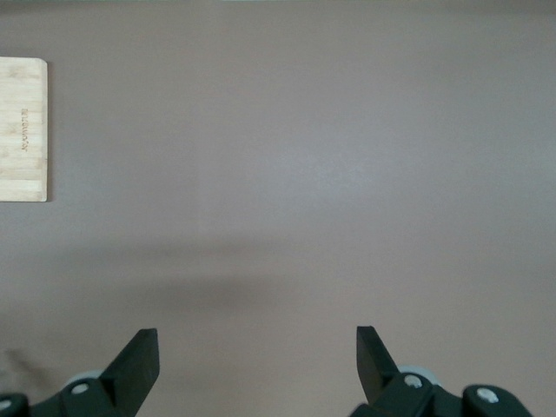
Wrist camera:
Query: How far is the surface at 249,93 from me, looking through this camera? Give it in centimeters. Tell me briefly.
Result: The surface at 249,93 is at a depth of 57.7cm.
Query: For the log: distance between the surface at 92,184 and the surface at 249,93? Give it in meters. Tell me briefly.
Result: The real-world distance between the surface at 92,184 and the surface at 249,93 is approximately 0.314m.
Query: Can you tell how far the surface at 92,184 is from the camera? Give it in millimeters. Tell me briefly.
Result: Looking through the camera, the surface at 92,184 is about 577mm away.
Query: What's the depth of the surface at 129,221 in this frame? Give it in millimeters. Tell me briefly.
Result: The distance from the camera to the surface at 129,221 is 579mm.
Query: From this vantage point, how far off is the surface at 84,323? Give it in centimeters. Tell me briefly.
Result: The distance between the lens and the surface at 84,323 is 58.2cm.
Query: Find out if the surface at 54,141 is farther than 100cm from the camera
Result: No
